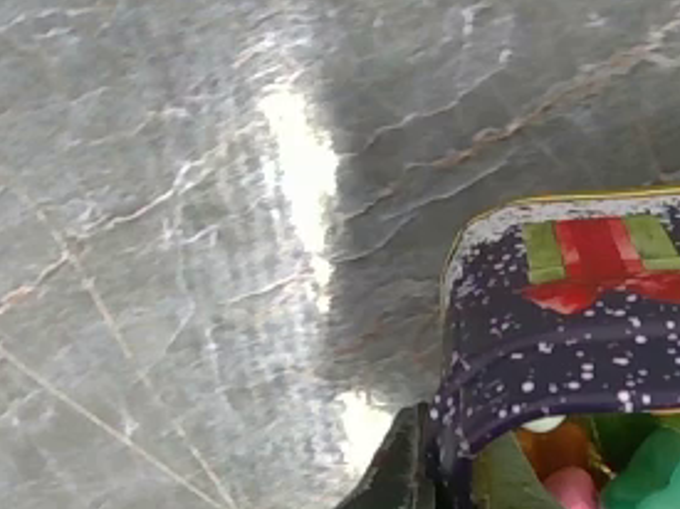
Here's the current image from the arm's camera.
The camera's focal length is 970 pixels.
Input: Depth reading at the surface at x=112, y=203? Roughly is fine.
Output: approx. 17cm
Input: the surface at x=344, y=117 further than 30cm from cam
Reply YES or NO.
Output: NO
Input: Find the depth of the surface at x=644, y=381. Roughly is fine.
Output: approx. 9cm
